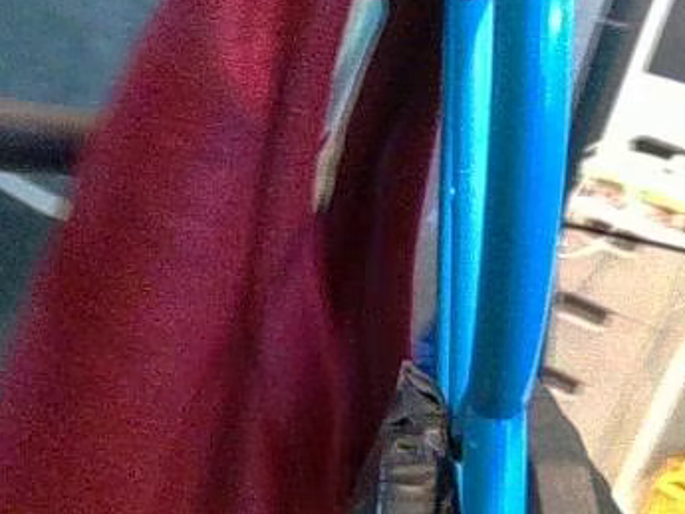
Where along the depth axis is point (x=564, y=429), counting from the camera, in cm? 8.2 cm
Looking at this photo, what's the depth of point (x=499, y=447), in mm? 68 mm
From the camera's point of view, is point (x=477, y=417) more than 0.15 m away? no
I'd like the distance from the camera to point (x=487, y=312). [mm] 65 mm
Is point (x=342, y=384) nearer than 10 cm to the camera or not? no
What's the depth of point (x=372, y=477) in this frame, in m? 0.077 m
